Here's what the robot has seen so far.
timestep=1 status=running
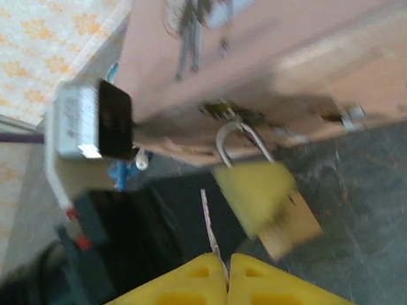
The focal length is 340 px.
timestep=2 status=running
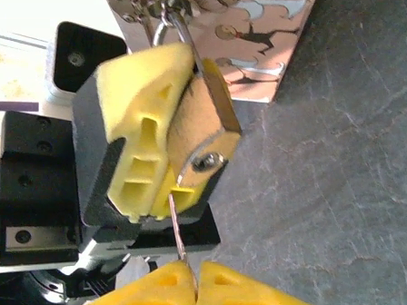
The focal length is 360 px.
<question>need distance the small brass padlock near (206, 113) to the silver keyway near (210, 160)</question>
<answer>0.6 inches</answer>
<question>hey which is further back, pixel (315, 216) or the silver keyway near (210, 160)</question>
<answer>pixel (315, 216)</answer>
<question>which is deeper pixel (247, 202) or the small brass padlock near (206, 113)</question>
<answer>pixel (247, 202)</answer>
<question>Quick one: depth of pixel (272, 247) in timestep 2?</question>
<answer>8.9 inches</answer>
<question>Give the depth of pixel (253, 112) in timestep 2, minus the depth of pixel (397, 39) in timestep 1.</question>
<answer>6.7 inches</answer>
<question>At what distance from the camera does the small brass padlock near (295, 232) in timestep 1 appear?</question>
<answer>6.5 inches</answer>
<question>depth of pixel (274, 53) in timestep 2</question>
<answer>7.2 inches</answer>
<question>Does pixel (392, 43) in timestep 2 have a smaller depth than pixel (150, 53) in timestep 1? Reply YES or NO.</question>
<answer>YES</answer>
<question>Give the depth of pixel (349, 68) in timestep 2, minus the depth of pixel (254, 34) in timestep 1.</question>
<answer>1.4 inches</answer>
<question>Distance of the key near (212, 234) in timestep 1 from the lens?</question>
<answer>6.0 inches</answer>
